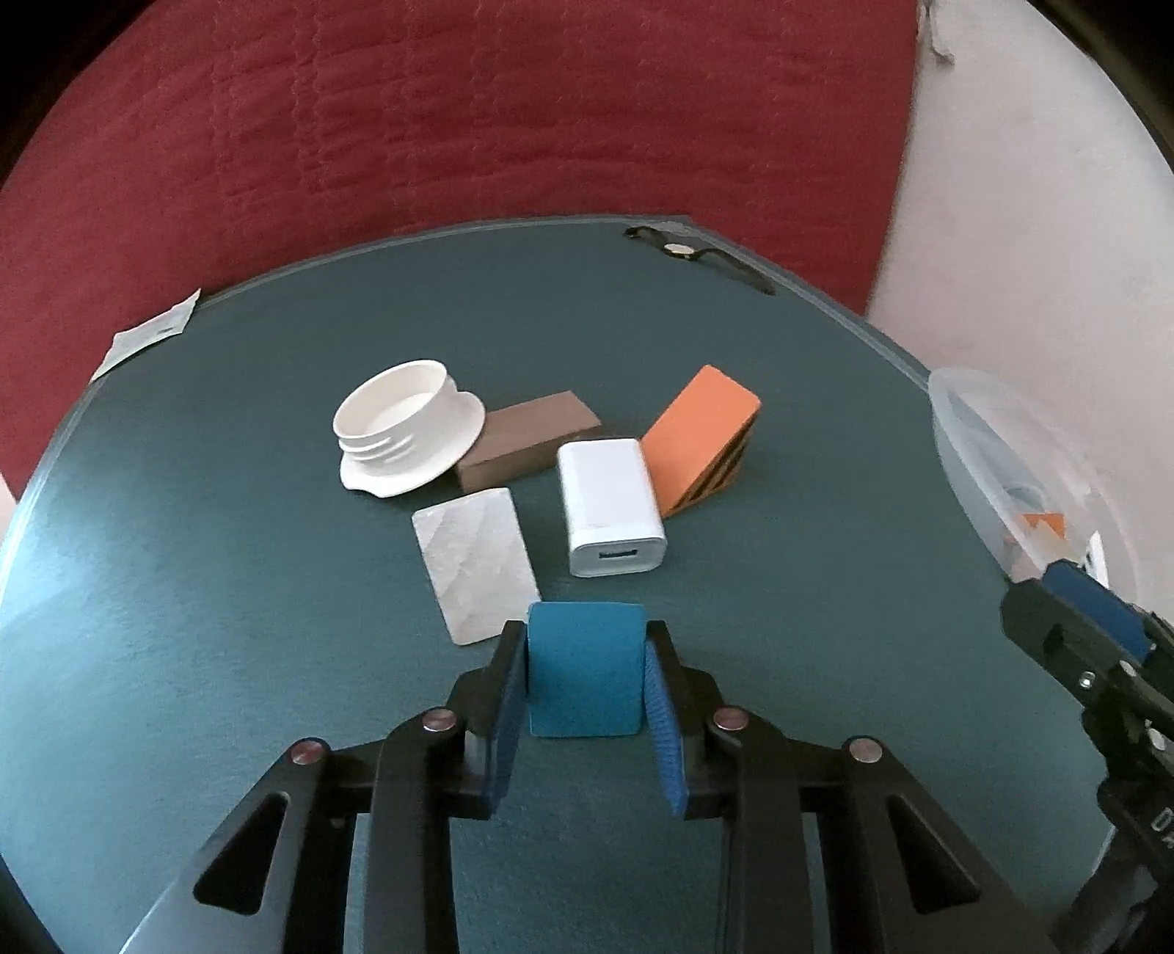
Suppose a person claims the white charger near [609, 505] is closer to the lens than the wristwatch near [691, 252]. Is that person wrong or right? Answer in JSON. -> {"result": "right"}
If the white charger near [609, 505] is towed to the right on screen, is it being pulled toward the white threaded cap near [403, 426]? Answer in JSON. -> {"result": "no"}
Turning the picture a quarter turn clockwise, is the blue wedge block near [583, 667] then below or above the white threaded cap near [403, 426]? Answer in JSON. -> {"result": "below"}
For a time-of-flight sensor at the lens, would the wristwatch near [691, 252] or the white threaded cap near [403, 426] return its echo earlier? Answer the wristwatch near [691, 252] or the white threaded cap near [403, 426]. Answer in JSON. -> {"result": "the white threaded cap"}
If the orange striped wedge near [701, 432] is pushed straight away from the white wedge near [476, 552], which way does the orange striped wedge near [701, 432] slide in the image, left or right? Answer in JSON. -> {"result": "right"}
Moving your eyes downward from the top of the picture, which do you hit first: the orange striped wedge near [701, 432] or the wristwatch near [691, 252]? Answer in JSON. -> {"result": "the wristwatch"}
